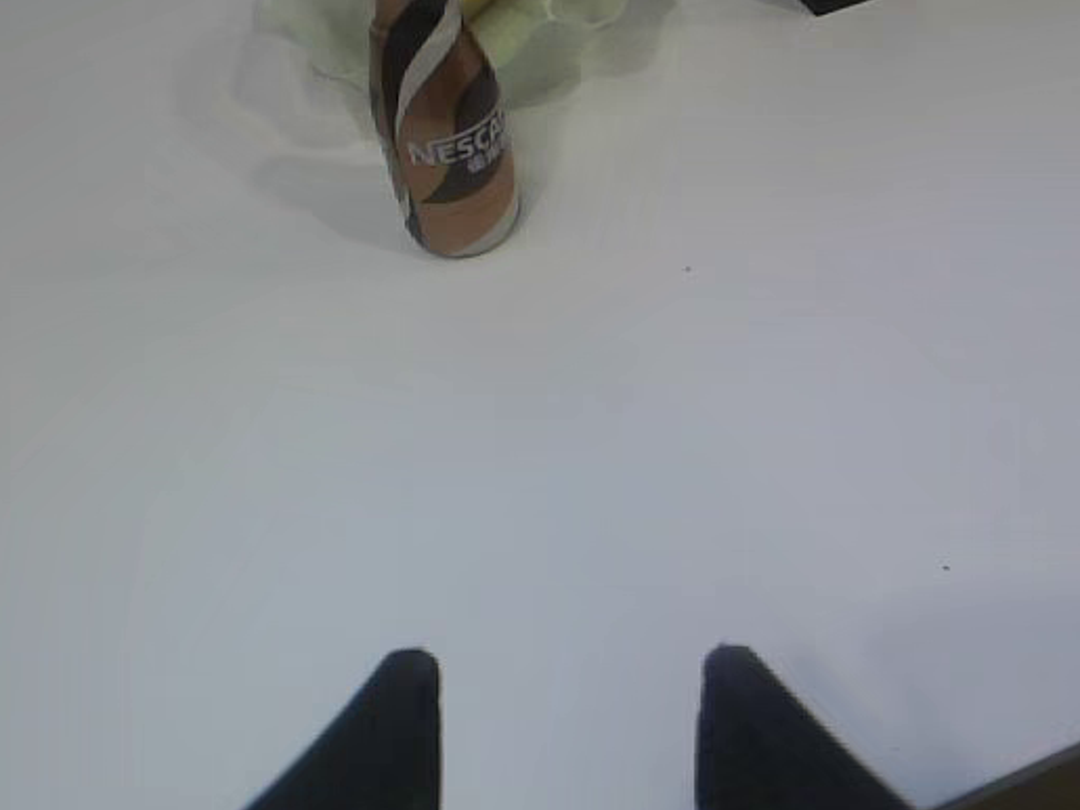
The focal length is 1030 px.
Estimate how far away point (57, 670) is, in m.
0.39
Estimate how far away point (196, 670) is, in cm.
38.1
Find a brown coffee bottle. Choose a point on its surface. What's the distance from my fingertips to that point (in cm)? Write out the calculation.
Where the fingertips would meet: at (568, 722), depth ≈ 12.0 cm
Brown coffee bottle: at (437, 108), depth ≈ 43.3 cm
Ahead = object depth − fingertip depth = 43.3 − 12.0 = 31.3 cm
Right of the fingertips ≈ -4.9 cm
Down from the fingertips ≈ -17.5 cm
Straight-line distance = √(ahead² + right² + down²) = √(31.3² + (-4.9)² + (-17.5)²) = 36.2 cm
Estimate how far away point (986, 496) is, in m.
0.38
